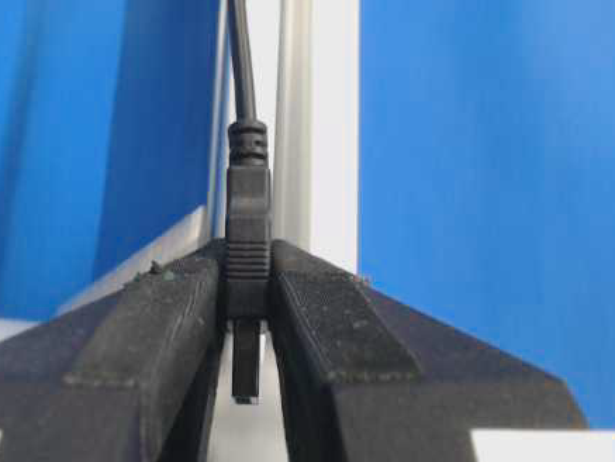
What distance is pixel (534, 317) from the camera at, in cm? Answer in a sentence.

The depth of pixel (534, 317) is 22.2 cm.

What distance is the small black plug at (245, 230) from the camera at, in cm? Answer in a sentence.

The depth of the small black plug at (245, 230) is 14.5 cm.

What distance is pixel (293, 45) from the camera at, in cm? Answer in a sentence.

The depth of pixel (293, 45) is 19.3 cm.

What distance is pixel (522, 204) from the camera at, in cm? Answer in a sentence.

The depth of pixel (522, 204) is 23.3 cm.

